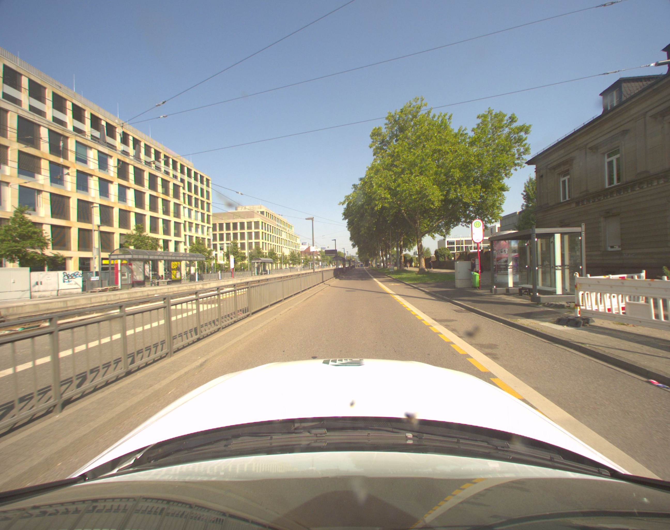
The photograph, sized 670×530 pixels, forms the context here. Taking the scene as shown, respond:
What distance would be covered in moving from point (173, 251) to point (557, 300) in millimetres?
56156

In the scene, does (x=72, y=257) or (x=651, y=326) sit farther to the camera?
(x=72, y=257)

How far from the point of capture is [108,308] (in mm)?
12541

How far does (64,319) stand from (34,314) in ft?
8.43

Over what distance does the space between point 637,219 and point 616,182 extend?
2778 millimetres

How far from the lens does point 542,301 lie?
806 centimetres

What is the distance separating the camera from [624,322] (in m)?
5.14

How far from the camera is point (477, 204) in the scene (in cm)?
2763

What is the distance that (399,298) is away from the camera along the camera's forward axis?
39.0 feet

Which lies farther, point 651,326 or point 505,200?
point 505,200

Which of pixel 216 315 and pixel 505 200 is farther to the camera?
pixel 505 200

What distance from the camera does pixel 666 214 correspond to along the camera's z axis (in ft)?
40.6

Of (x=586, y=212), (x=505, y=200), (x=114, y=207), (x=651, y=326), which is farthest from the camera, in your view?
(x=114, y=207)

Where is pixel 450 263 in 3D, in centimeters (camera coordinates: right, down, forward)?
(1887, 6, 4260)

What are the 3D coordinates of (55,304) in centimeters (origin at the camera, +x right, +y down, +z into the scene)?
(-1275, 183, 1126)

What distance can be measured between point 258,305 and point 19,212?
3041 cm

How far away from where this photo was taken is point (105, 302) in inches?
529

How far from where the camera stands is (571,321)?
5.81 meters

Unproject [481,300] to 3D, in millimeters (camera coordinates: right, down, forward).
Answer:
(5510, 1431, 9772)

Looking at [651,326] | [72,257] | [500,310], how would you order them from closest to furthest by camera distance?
[651,326] < [500,310] < [72,257]

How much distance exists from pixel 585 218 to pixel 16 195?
51659mm

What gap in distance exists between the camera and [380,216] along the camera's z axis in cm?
3205

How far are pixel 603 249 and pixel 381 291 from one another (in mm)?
14191
